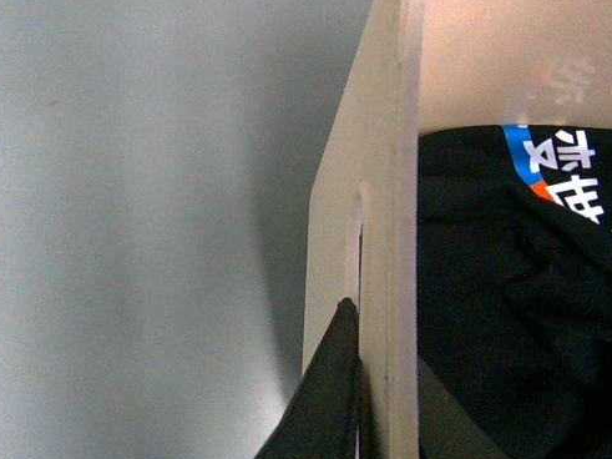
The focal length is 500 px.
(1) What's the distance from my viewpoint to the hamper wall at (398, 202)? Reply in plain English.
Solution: The camera is separated from the hamper wall at (398, 202) by 0.067 m.
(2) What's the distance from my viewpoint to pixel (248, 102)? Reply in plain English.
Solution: The camera is separated from pixel (248, 102) by 0.344 m.
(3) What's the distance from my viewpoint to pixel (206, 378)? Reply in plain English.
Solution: The camera is separated from pixel (206, 378) by 0.309 m.
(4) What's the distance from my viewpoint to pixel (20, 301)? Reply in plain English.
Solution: The camera is separated from pixel (20, 301) by 0.310 m.
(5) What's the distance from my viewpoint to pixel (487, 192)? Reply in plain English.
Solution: The camera is separated from pixel (487, 192) by 0.280 m.
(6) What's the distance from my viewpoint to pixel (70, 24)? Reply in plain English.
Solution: The camera is separated from pixel (70, 24) by 0.346 m.
